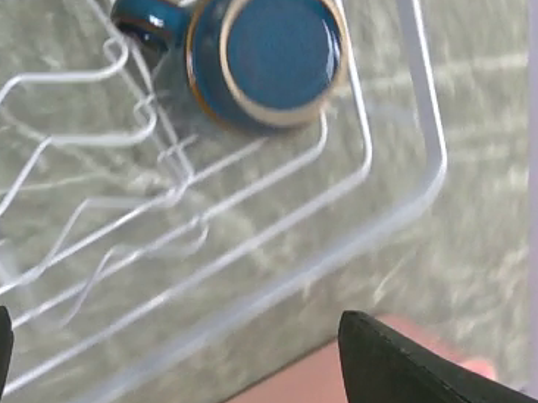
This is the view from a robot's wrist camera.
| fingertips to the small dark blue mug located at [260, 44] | 110 millimetres |
